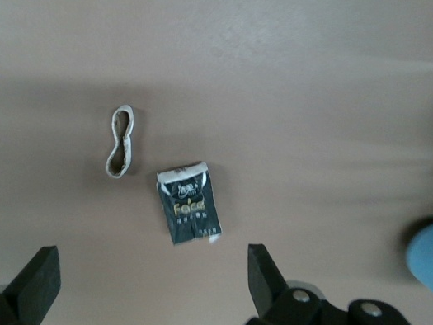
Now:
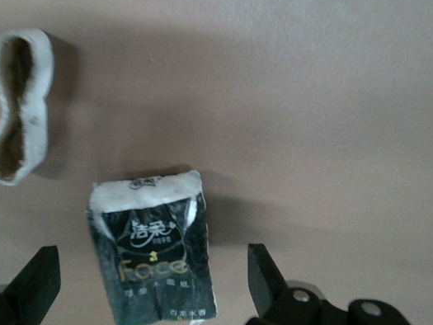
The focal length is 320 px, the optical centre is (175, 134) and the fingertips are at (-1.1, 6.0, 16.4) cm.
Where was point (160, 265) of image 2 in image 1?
[192, 205]
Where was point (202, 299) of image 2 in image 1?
[213, 223]
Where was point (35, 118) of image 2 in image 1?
[128, 145]
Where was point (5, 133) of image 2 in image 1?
[116, 153]
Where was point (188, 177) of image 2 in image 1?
[201, 165]
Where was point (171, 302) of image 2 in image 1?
[198, 225]
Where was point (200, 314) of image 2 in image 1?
[213, 231]
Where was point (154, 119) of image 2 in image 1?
[182, 139]
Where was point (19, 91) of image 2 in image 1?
[122, 133]
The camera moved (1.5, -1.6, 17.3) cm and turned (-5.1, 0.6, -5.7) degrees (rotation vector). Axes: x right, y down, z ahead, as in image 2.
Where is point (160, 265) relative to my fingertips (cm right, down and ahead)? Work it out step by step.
Match in image 1: (192, 205)
Lens distortion: small
Corrected for the turn = (192, 205) rotated by (5.1, -0.6, 5.7) degrees = (183, 177)
Shift in y = 177 - 265 = -88 px
Pixels from centre = 177 - 134 = 43 px
Depth = (focal length · move down - pixels from centre · move ahead) / shift = (320 · (-1.6) - 43 · 17.3) / (-88) = (-512 - 743.9) / (-88) = -1255.9 / (-88) = 14.3 cm
Right of the camera = (x - centre x) · depth / focal length = (160 - 175) · 14.3 / 320 = -0.7 cm
Down from the camera = (y - centre y) · depth / focal length = (265 - 134) · 14.3 / 320 = 5.9 cm
Offset = (right, down, depth) - fingertips = (-0.7, 5.9, 14.3) - (-1.1, 6.0, 16.4) = (0.4, -0.1, -2.1) cm
Is that point where the fingertips would close? yes
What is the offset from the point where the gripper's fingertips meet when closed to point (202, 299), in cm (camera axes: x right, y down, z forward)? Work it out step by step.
Match in image 1: (213, 223)
Lens distortion: small
Corrected for the turn = (213, 223) rotated by (5.1, -0.6, 5.7) degrees = (201, 196)
Shift in y = 196 - 299 = -103 px
Pixels from centre = 196 - 134 = 62 px
Depth = (focal length · move down - pixels from centre · move ahead) / shift = (320 · (-1.6) - 62 · 17.3) / (-103) = (-512 - 1072.6) / (-103) = -1584.6 / (-103) = 15.4 cm
Right of the camera = (x - centre x) · depth / focal length = (202 - 175) · 15.4 / 320 = 1.3 cm
Down from the camera = (y - centre y) · depth / focal length = (299 - 134) · 15.4 / 320 = 7.9 cm
Offset = (right, down, depth) - fingertips = (1.3, 7.9, 15.4) - (-1.1, 6.0, 16.4) = (2.4, 1.9, -1.0) cm
Is that point where the fingertips would close? no
